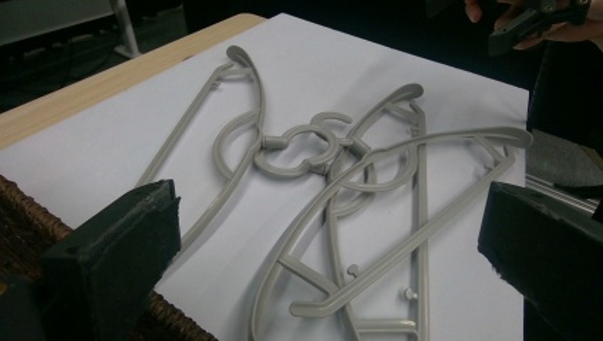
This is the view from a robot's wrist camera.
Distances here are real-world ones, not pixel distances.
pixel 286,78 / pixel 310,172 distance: 201 millimetres
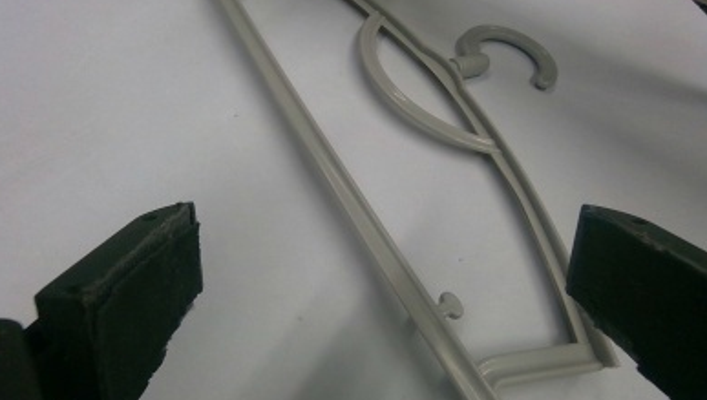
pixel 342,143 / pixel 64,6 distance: 182 millimetres
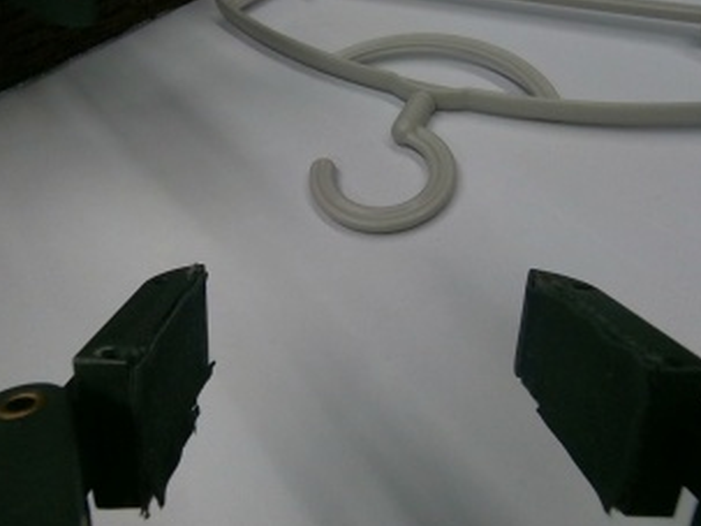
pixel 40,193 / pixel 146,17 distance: 155 millimetres
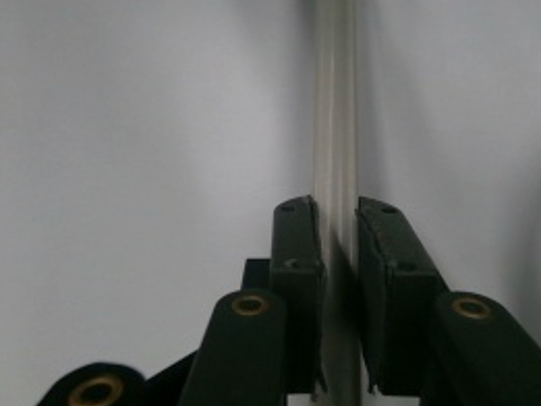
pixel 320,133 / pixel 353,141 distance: 8 millimetres
